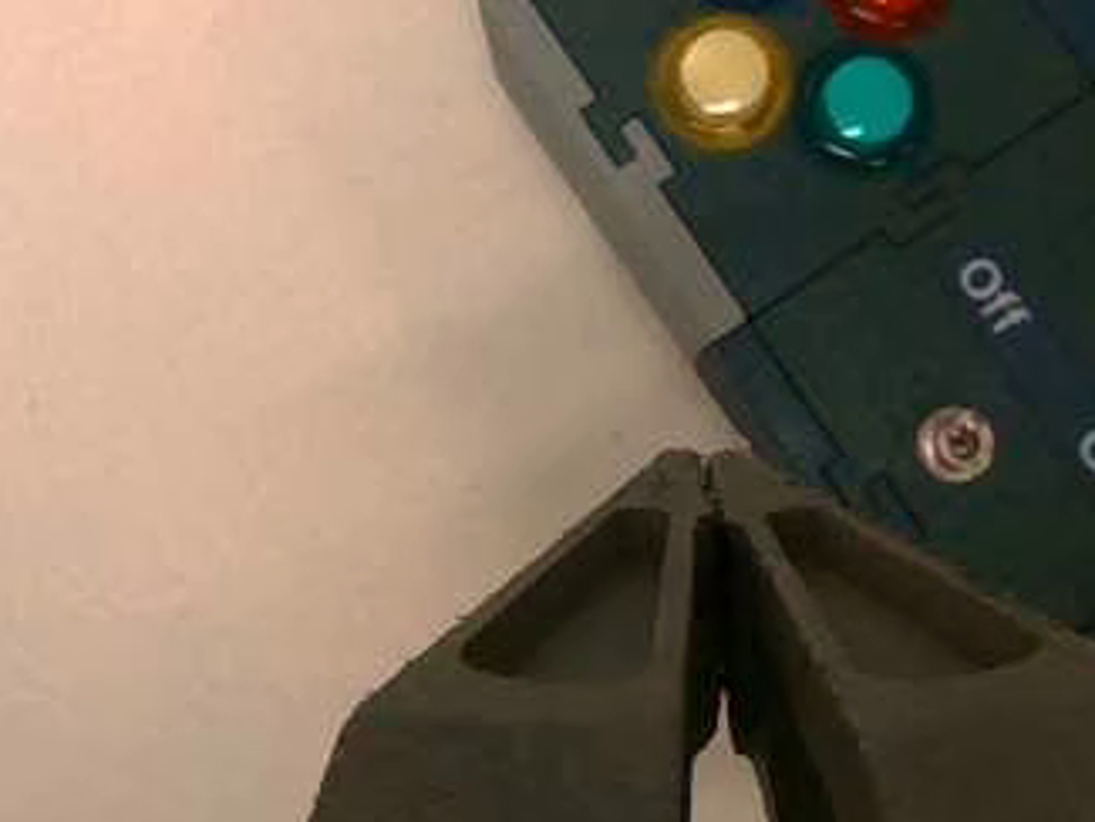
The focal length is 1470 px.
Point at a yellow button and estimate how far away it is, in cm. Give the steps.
Pixel: (719, 82)
Opposite edges: (651, 82), (790, 82)
Size in pixels = 790 − 651 = 139 px
Real size ≈ 3.0 cm
Depth = focal length × real size ÷ size in pixels = 1470 × 3.0 ÷ 139 = 31.7 cm
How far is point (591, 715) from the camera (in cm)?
8.5
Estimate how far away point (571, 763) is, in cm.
8.0
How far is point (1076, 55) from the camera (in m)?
0.331
